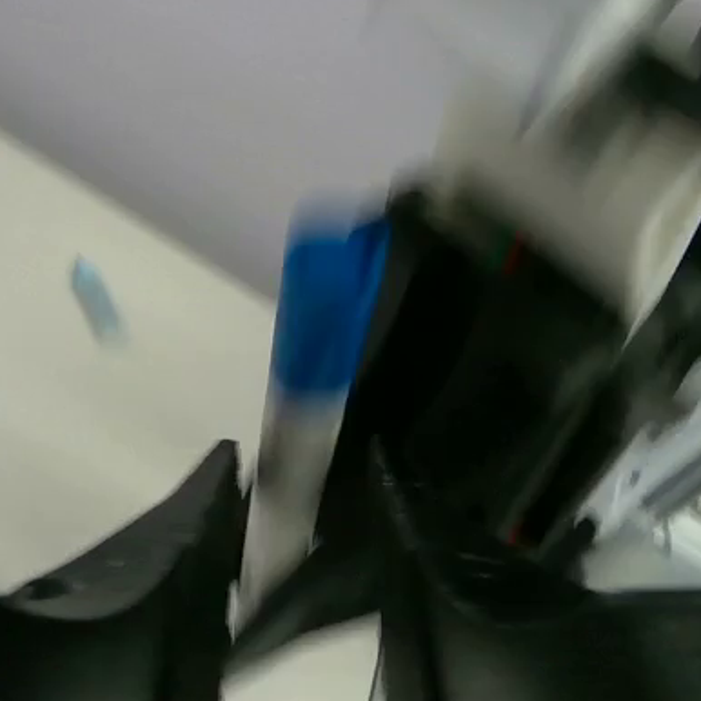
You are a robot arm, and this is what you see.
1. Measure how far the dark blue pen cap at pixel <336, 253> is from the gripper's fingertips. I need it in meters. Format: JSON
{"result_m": 0.055}
